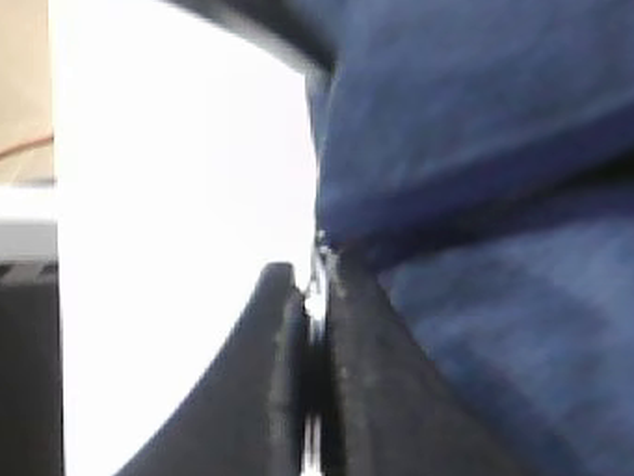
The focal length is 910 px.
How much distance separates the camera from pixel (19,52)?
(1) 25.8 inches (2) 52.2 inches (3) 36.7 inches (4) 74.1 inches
2
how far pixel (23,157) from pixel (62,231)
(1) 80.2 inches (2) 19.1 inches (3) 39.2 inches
3
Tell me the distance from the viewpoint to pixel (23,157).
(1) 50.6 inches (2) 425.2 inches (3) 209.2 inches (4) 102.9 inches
1
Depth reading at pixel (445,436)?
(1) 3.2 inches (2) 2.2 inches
1
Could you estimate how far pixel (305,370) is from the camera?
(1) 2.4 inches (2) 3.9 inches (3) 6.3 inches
2
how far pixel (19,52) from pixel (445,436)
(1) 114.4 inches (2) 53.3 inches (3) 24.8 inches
2
